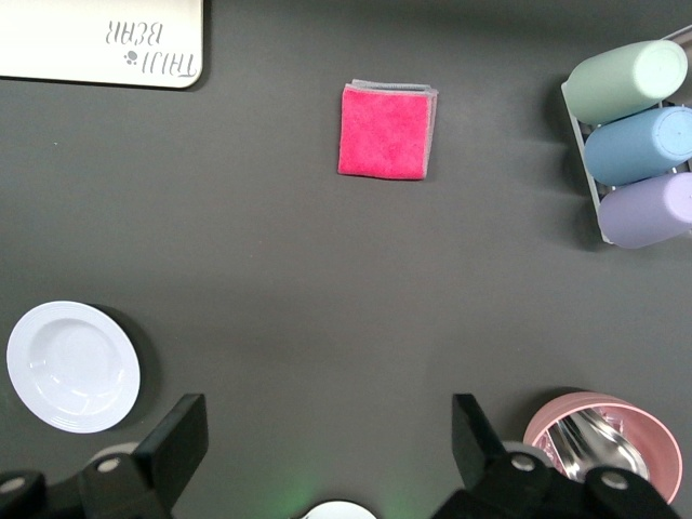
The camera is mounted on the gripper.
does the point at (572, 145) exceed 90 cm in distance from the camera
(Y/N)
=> N
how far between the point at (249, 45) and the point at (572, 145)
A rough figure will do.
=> 46 cm
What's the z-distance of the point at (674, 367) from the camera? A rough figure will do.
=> 60 cm
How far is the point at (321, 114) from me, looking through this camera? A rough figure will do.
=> 57 cm
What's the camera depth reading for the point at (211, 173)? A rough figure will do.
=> 61 cm
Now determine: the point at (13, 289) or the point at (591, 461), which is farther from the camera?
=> The point at (13, 289)
